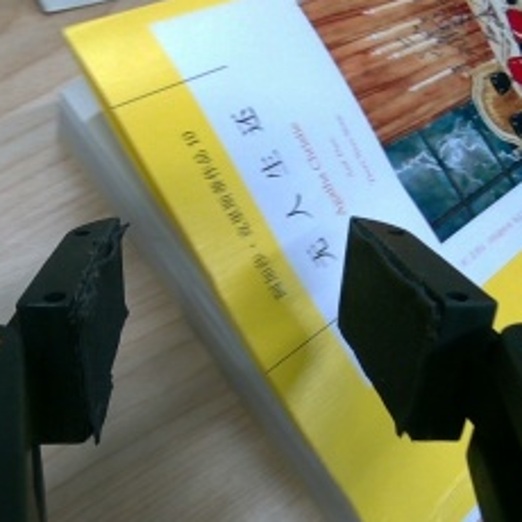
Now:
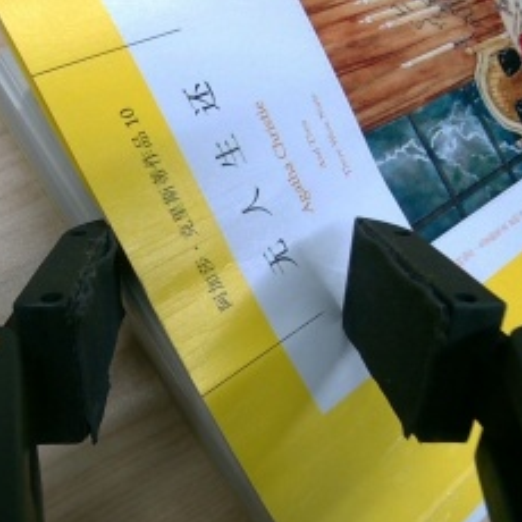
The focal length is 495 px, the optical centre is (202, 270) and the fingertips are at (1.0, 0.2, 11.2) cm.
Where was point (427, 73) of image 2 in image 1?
[432, 95]
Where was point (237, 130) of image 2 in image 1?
[278, 147]
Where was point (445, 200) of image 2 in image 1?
[457, 202]
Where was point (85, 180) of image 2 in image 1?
[157, 191]
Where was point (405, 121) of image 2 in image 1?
[416, 136]
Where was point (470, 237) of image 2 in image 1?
[481, 233]
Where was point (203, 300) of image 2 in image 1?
[261, 290]
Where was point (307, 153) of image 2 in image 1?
[337, 164]
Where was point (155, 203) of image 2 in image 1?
[216, 208]
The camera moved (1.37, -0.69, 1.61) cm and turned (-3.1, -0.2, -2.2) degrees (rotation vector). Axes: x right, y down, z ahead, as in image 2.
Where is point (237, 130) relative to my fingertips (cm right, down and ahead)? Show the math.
Same point in image 1: (278, 147)
Lens distortion: small
Corrected for the turn = (278, 147) rotated by (3.1, 0.2, 2.2) degrees = (286, 121)
Disparity in x = 286 - 237 = 49 px
Pixels from centre = 286 - 202 = 84 px
Depth = (focal length * move right - pixels from centre * move ahead) / disparity = (495 * 1.37 - 84 * 1.61) / 49 = (678.15 - 135.24) / 49 = 542.91 / 49 = 11.1 cm
Right of the camera = (x - centre x) * depth / focal length = (237 - 202) * 11.1 / 495 = 0.8 cm
Down from the camera = (y - centre y) * depth / focal length = (130 - 270) * 11.1 / 495 = -3.1 cm
Offset = (right, down, depth) - fingertips = (0.8, -3.1, 11.1) - (1.0, 0.2, 11.2) = (-0.2, -3.3, -0.1) cm
Between the fingers? no
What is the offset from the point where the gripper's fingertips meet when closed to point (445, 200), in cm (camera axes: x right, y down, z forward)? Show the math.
Same point in image 1: (457, 202)
Lens distortion: small
Corrected for the turn = (457, 202) rotated by (3.1, 0.2, 2.2) degrees = (464, 184)
Disparity in x = 464 - 445 = 19 px
Pixels from centre = 464 - 202 = 262 px
Depth = (focal length * move right - pixels from centre * move ahead) / disparity = (495 * 1.37 - 262 * 1.61) / 19 = (678.15 - 421.82) / 19 = 256.33 / 19 = 13.5 cm
Right of the camera = (x - centre x) * depth / focal length = (445 - 202) * 13.5 / 495 = 6.6 cm
Down from the camera = (y - centre y) * depth / focal length = (200 - 270) * 13.5 / 495 = -1.9 cm
Offset = (right, down, depth) - fingertips = (6.6, -1.9, 13.5) - (1.0, 0.2, 11.2) = (5.6, -2.1, 2.3) cm
Between the fingers? no
